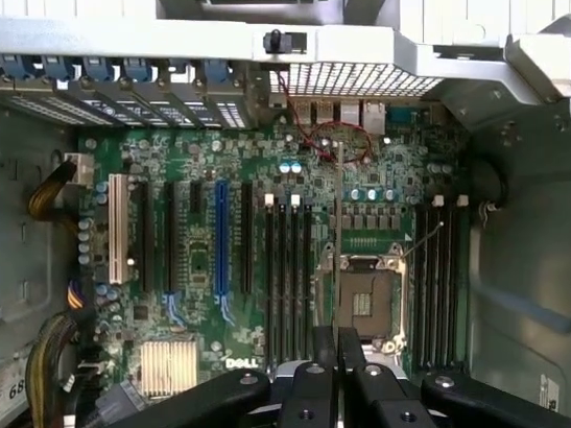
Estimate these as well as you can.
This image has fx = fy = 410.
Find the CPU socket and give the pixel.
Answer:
(370, 301)
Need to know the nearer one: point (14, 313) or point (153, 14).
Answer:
point (14, 313)
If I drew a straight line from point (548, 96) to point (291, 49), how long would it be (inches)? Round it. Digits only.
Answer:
5
